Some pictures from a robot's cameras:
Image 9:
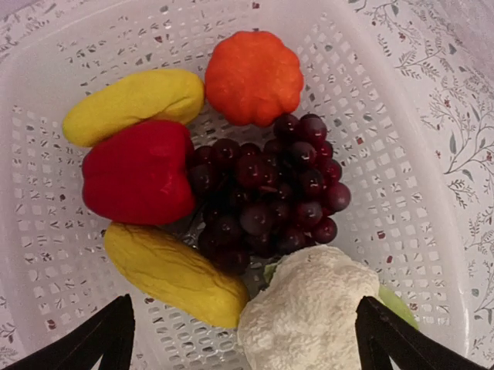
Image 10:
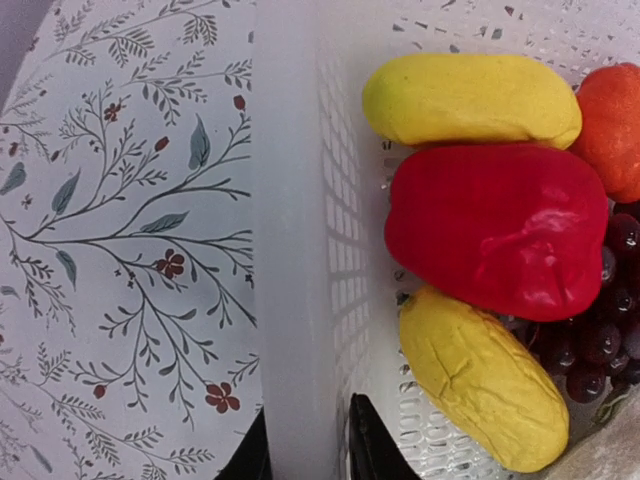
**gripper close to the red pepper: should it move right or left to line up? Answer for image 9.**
left

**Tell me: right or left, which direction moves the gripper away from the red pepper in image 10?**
left

